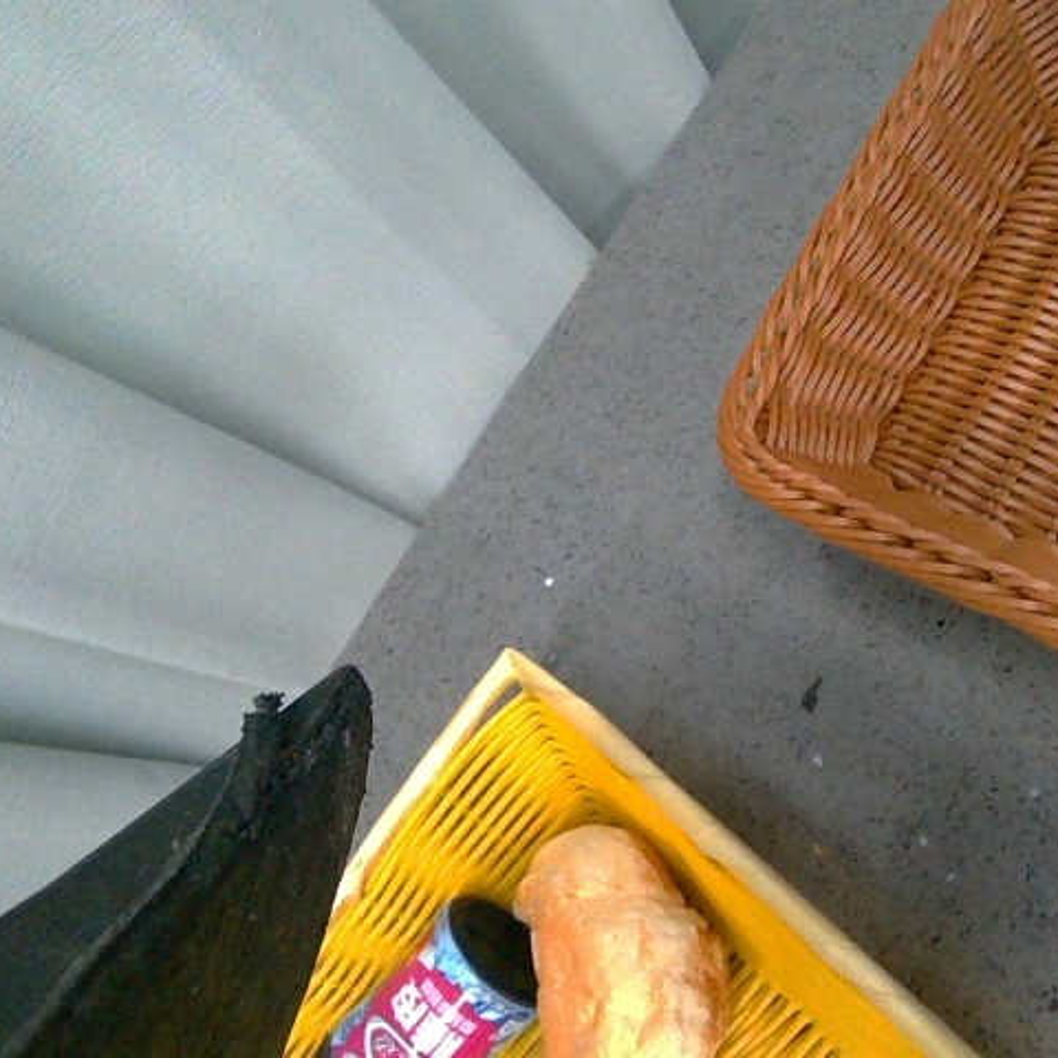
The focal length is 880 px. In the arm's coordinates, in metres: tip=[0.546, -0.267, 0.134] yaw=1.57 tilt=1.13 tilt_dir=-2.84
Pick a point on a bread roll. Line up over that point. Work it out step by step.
Bread roll: pixel (633, 979)
Spot straight below the gripper: (1043, 910)
Offset right in the picture ≈ -0.102 m
Offset up in the picture ≈ -0.020 m
Picture right, in the arm's axes = (cos(yaw), sin(yaw)) = (cos(1.57), sin(1.57)) = (0.001, 1.000)
Picture up, in the arm's axes = (-sin(yaw), cos(yaw)) = (-1.000, 0.001)
Move = offset right × picture right + offset up × picture up = -0.102 × (0.001, 1.000) + (-0.020) × (-1.000, 0.001) = (0.020, -0.102) m
Goal = tip + move = (0.546, -0.267) + (0.020, -0.102) = (0.566, -0.369) m
Distance to move = √(0.020² + (-0.102)²) = 0.104 m
Lined up to begin with (within 0.02 m)? 0.104 ≥ 0.02, so no
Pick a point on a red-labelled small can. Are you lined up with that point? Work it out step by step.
Red-labelled small can: pixel (461, 997)
Spot straight below the gripper: (1043, 910)
Offset right in the picture ≈ -0.166 m
Offset up in the picture ≈ -0.023 m
Picture right, in the arm's axes = (cos(yaw), sin(yaw)) = (cos(1.57), sin(1.57)) = (0.001, 1.000)
Picture up, in the arm's axes = (-sin(yaw), cos(yaw)) = (-1.000, 0.001)
Move = offset right × picture right + offset up × picture up = -0.166 × (0.001, 1.000) + (-0.023) × (-1.000, 0.001) = (0.023, -0.166) m
Goal = tip + move = (0.546, -0.267) + (0.023, -0.166) = (0.569, -0.433) m
Distance to move = √(0.023² + (-0.166)²) = 0.168 m
Lined up (within 0.02 m)? 0.168 ≥ 0.02, so no
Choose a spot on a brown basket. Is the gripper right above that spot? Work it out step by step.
Brown basket: pixel (995, 386)
Spot straight below the gripper: (1043, 910)
Offset right in the picture ≈ 0.023 m (measured in the arm's xy plane; from this camera angle, the point appears left of the landing spot)
Offset up in the picture ≈ 0.166 m
Picture right, in the arm's axes = (cos(yaw), sin(yaw)) = (cos(1.57), sin(1.57)) = (0.001, 1.000)
Picture up, in the arm's axes = (-sin(yaw), cos(yaw)) = (-1.000, 0.001)
Move = offset right × picture right + offset up × picture up = 0.023 × (0.001, 1.000) + 0.166 × (-1.000, 0.001) = (-0.166, 0.023) m
Goal = tip + move = (0.546, -0.267) + (-0.166, 0.023) = (0.380, -0.244) m
Distance to move = √((-0.166)² + 0.023²) = 0.168 m
Lined up (within 0.02 m)? 0.168 ≥ 0.02, so no
